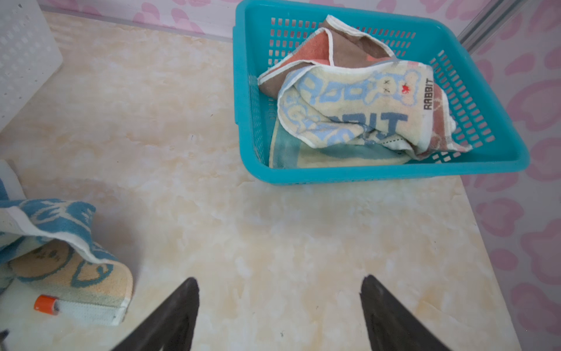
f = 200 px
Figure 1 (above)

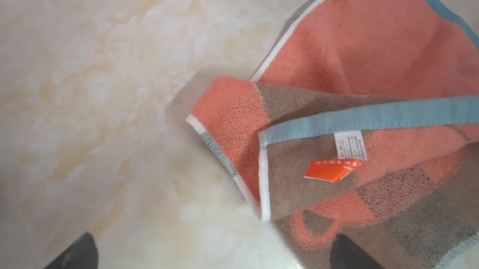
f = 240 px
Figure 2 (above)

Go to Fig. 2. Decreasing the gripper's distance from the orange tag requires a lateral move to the right.
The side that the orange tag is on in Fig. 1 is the left.
